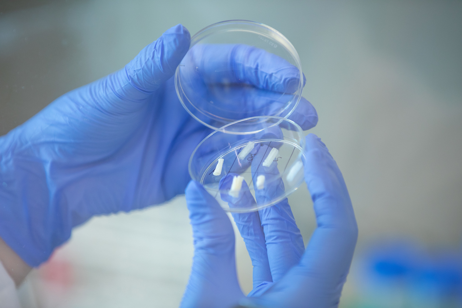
Q1. please estimate depth for the spot at 417,134
[a] 4.5 cm
[b] 26.8 cm
[c] 8.1 cm
[d] 14.7 cm
A1. d

Q2. How far is the petri dish seen at 238,74 from me, looking through this camera?
[a] 15.4 cm
[b] 27.3 cm
A2. a

Q3. Taking 23 cm as the threshold, is the spot at 332,229 beyond it from the camera?
[a] No
[b] Yes
A3. a

Q4. camera to the spot at 121,145 distance pls
[a] 16.2 cm
[b] 55.3 cm
[c] 102.3 cm
[d] 29.9 cm
A4. a

Q5. What's the depth of the spot at 40,26 in this frame?
[a] 35.7 cm
[b] 17.0 cm
A5. b

